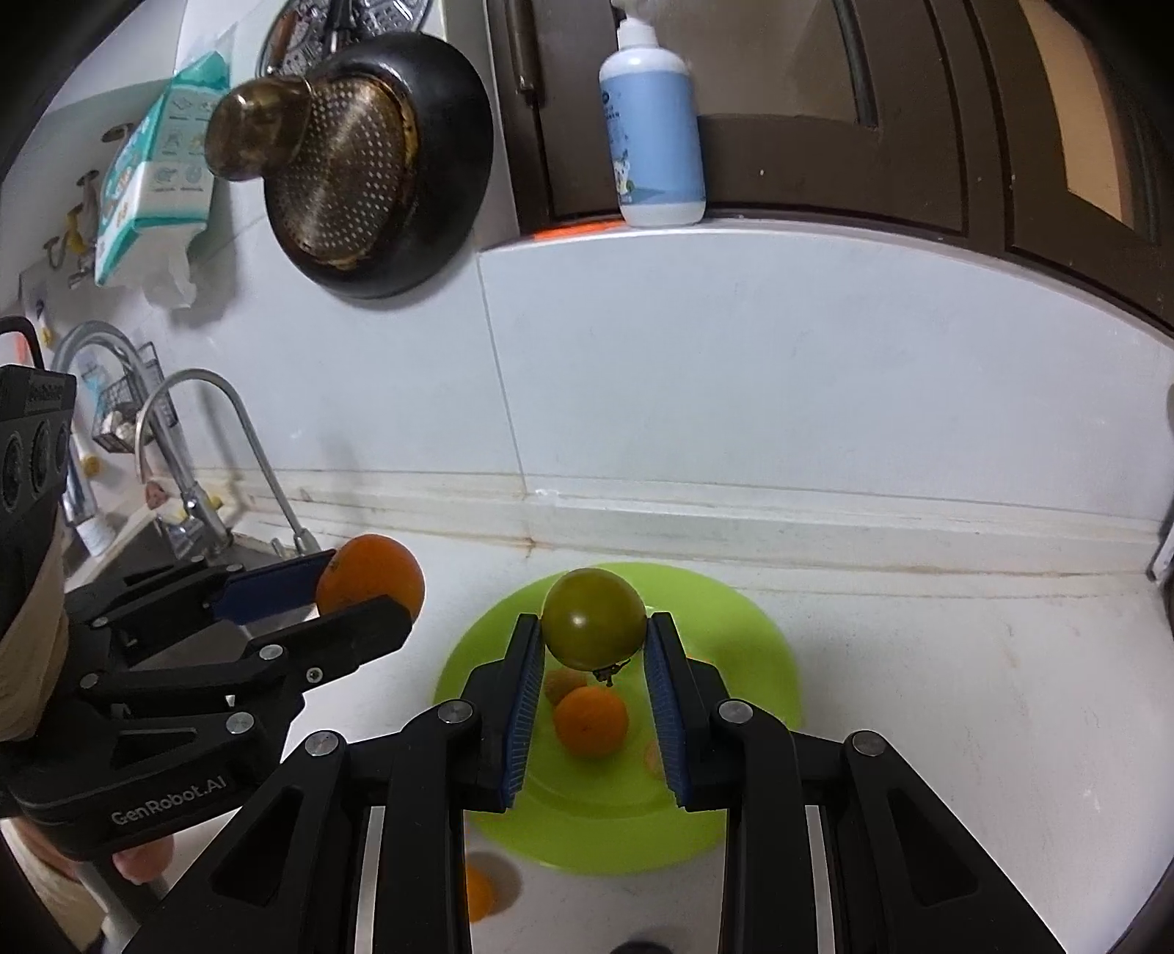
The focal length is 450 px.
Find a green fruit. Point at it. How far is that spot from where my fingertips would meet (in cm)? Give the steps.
Where the fingertips would meet: at (597, 629), depth ≈ 12.9 cm
Green fruit: at (593, 614), depth ≈ 10.7 cm
Ahead = object depth − fingertip depth = 10.7 − 12.9 = -2.2 cm
Right of the fingertips ≈ -0.1 cm
Down from the fingertips ≈ -1.0 cm
Straight-line distance = √(ahead² + right² + down²) = √((-2.2)² + (-0.1)² + (-1.0)²) = 2.4 cm
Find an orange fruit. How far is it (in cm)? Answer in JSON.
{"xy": [373, 564], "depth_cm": 13.7}
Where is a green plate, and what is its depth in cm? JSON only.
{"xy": [580, 816], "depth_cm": 19.1}
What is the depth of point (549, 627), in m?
0.110
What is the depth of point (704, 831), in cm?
17.0
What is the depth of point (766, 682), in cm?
23.6
